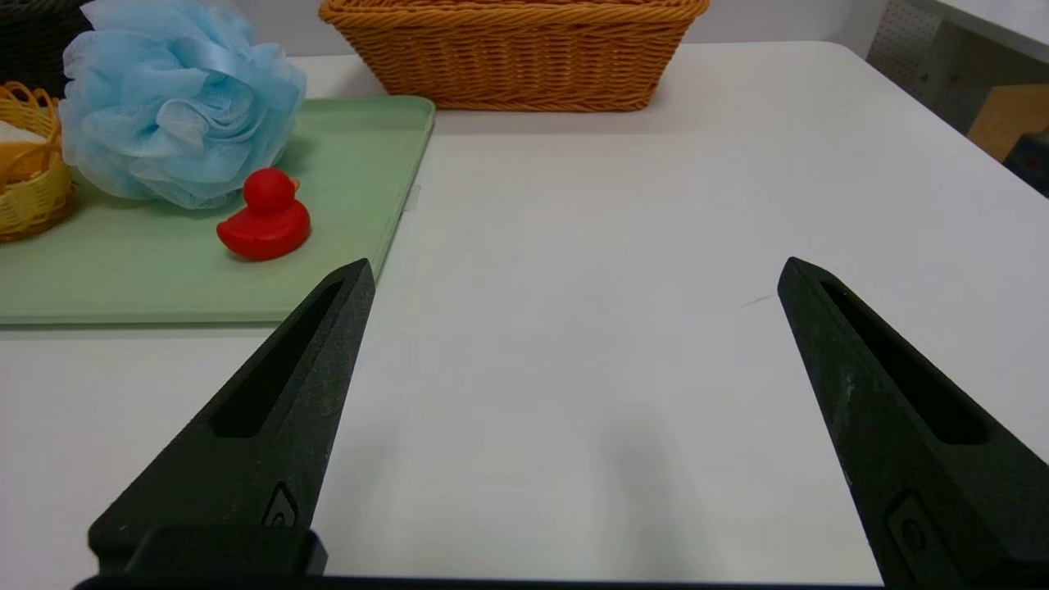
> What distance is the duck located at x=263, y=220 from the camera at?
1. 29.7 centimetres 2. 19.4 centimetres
1
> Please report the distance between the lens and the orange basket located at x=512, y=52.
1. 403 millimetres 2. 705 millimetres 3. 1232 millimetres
1
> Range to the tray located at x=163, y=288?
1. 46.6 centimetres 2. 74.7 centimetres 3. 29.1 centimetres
3
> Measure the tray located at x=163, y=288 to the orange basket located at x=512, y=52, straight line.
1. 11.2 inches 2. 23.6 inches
1
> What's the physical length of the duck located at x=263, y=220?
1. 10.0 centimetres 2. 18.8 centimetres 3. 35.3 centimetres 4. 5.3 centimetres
4
